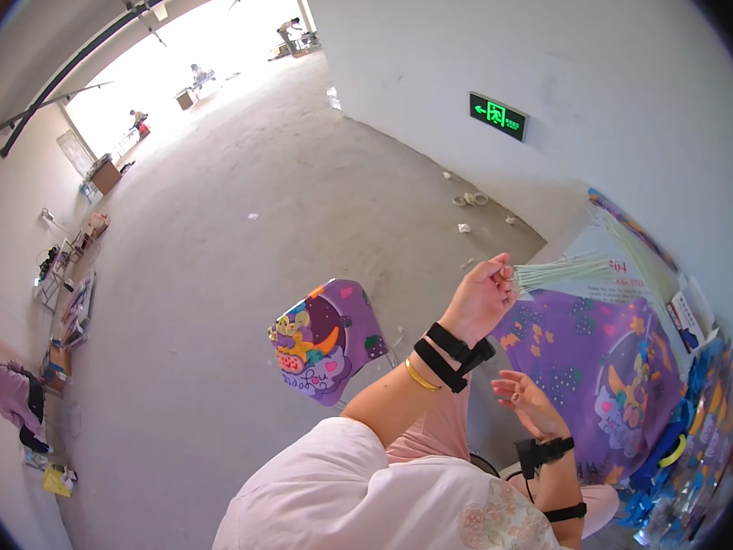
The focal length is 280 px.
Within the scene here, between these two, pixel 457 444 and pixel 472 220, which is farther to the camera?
pixel 472 220

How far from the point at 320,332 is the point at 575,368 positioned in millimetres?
736

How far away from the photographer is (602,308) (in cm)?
62.5

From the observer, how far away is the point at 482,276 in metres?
0.361

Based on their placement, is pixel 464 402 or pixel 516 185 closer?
pixel 464 402

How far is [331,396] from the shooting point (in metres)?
0.728

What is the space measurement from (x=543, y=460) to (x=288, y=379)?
66.5 cm

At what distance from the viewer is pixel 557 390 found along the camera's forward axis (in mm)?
557

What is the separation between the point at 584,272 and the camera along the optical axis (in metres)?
0.698

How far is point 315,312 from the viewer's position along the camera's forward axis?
2.749ft

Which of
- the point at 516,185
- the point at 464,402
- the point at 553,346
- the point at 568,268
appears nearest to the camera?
the point at 464,402

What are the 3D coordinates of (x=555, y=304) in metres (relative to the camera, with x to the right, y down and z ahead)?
(0.538, 0.080, 0.666)

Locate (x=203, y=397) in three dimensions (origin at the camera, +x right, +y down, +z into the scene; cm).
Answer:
(-86.3, 65.0, 121.4)

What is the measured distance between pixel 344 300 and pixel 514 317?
0.495m

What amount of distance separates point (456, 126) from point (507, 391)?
1.480m

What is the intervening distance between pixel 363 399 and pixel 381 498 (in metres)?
0.201

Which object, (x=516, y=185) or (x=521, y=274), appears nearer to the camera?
(x=521, y=274)

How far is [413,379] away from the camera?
0.358 meters

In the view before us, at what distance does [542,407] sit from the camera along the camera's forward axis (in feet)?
1.163

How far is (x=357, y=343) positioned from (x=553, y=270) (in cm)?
63.1

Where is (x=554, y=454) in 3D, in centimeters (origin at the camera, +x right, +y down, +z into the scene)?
(31.3, 29.4, 31.5)

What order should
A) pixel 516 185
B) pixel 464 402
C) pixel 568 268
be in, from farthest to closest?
pixel 516 185 > pixel 568 268 > pixel 464 402

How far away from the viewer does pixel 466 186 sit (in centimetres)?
162.5
